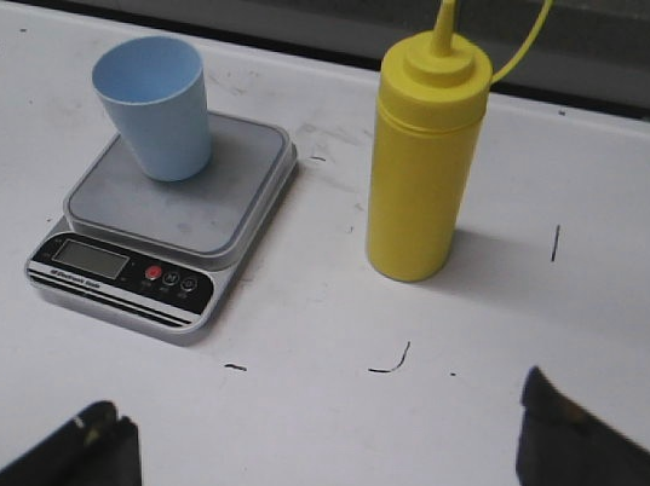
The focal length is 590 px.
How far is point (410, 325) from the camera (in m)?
0.43
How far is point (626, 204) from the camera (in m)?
0.49
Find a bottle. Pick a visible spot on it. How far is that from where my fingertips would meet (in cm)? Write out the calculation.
Where the fingertips would meet: pixel (327, 439), depth ≈ 11.7 cm
Bottle: pixel (418, 168), depth ≈ 35.1 cm
Forward = object depth - fingertip depth = 35.1 - 11.7 = 23.4 cm
Right of the fingertips ≈ 5.9 cm
Down from the fingertips ≈ -9.5 cm
Total distance = √(forward² + right² + down²) = √(23.4² + 5.9² + (-9.5)²) = 25.9 cm
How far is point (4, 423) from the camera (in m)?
0.39
